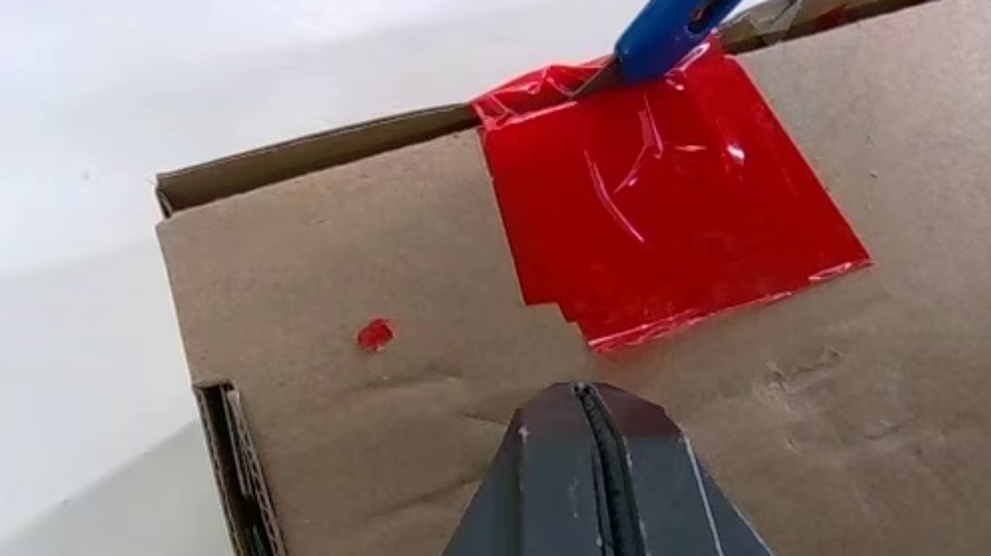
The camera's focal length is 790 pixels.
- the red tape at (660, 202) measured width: 4.8 centimeters
